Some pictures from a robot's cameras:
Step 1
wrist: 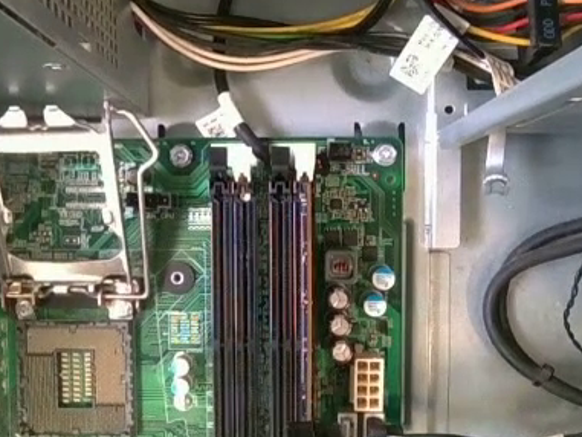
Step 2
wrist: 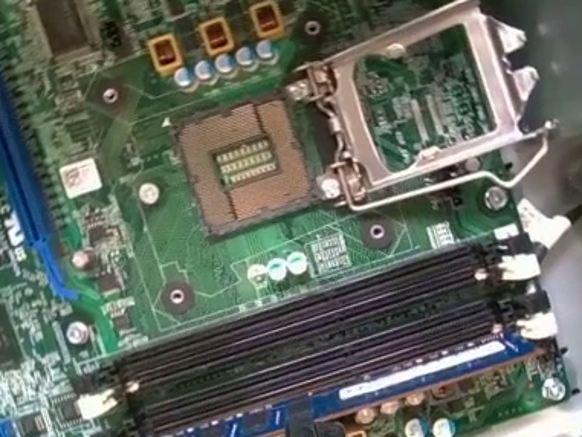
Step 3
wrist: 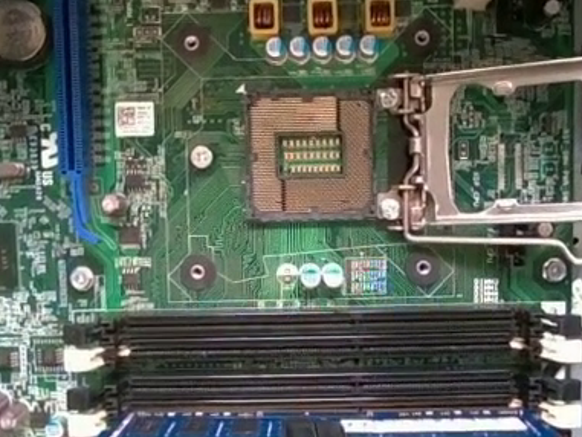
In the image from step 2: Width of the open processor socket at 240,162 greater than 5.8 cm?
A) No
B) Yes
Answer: A
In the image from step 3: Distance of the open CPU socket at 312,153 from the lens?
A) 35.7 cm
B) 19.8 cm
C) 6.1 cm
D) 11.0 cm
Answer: B
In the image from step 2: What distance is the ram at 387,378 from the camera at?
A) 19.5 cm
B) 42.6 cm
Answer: A
